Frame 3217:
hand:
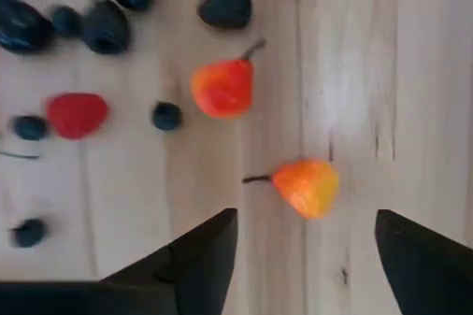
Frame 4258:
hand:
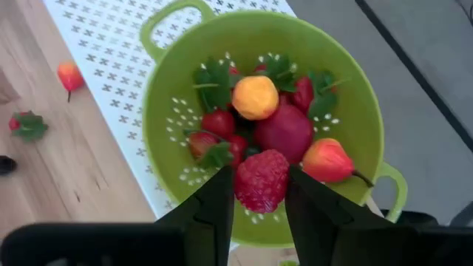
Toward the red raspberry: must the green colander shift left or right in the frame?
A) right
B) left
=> B) left
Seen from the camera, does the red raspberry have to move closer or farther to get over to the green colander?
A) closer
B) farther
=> B) farther
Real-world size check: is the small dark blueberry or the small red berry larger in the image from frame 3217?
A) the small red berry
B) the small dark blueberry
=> A) the small red berry
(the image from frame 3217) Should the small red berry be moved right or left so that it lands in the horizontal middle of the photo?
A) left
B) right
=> B) right
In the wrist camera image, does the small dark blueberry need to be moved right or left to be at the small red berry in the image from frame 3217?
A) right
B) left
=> B) left
